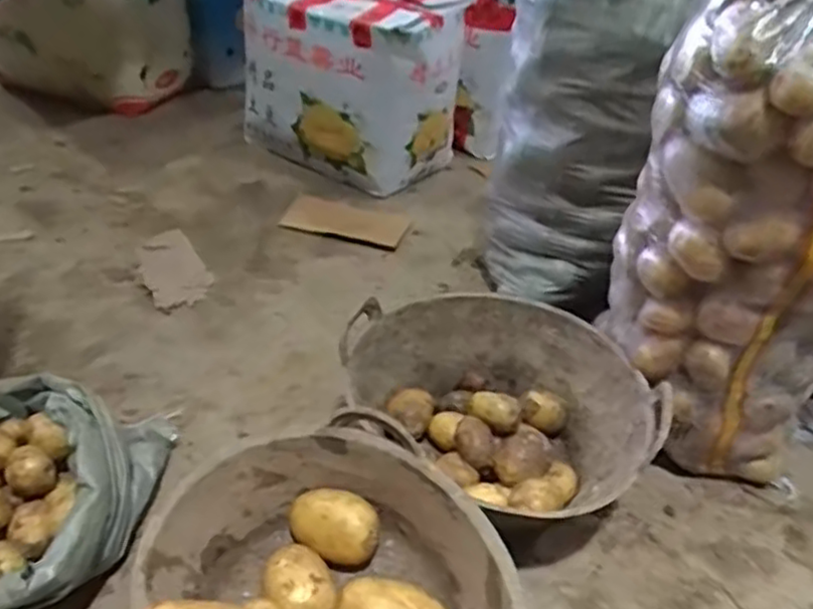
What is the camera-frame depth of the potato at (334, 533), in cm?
83.3
